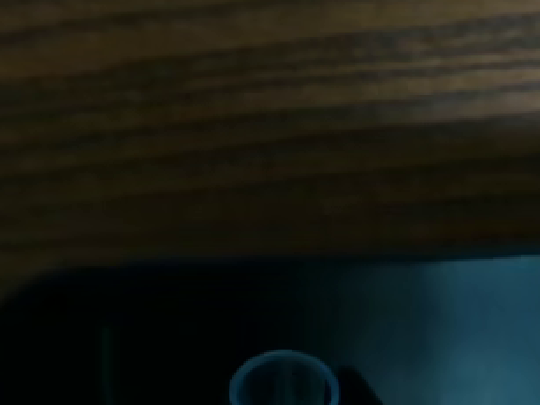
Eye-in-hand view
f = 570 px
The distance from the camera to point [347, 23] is 133mm.
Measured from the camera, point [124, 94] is 133mm away.
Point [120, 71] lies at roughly 133mm from the camera.
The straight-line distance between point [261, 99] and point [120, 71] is 34mm.
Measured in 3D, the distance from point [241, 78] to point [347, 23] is 28mm.
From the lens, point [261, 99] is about 133mm away.
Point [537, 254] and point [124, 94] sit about 104mm from each other.
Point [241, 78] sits 133mm from the camera.
